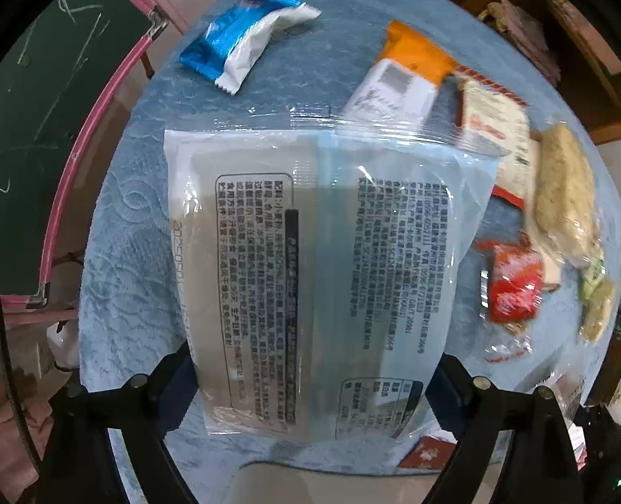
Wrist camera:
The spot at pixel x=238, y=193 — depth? Roughly 6.7 centimetres
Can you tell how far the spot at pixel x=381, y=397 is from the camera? Roughly 7.7 centimetres
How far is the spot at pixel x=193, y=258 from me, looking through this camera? Roughly 7.0 centimetres
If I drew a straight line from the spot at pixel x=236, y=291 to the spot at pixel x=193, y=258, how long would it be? Roughly 1.6 centimetres
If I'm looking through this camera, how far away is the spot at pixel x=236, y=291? Roughly 7.1 centimetres
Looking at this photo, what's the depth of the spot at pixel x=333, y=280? Roughly 7.0 centimetres
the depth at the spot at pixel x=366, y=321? Roughly 7.2 centimetres
